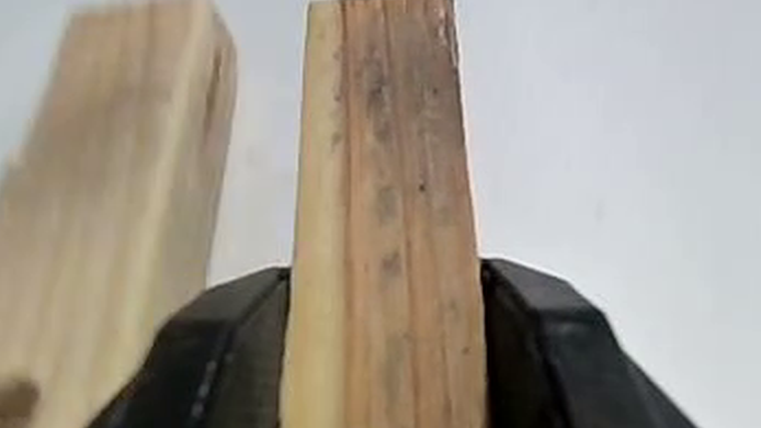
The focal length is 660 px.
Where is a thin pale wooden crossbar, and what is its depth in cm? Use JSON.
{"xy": [380, 121], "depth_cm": 11.3}
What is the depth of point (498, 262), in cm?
9.6
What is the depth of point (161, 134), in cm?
13.5
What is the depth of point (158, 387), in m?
0.069
